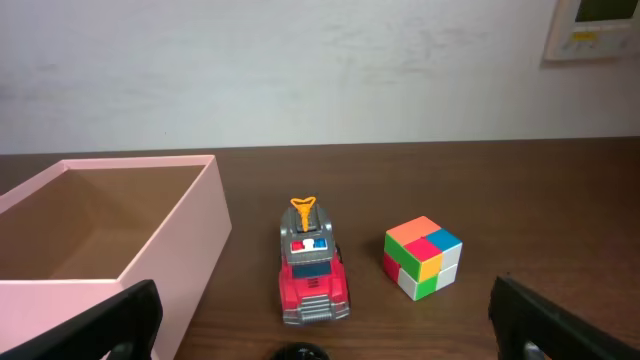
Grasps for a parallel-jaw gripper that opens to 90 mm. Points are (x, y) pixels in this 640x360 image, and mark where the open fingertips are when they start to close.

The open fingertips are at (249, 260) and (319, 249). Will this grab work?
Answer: No

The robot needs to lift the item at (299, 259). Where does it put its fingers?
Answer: [[270, 262], [348, 251]]

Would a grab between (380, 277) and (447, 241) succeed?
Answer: Yes

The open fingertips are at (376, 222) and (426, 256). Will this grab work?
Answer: No

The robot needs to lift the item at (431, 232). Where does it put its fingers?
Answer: [[373, 257], [465, 261]]

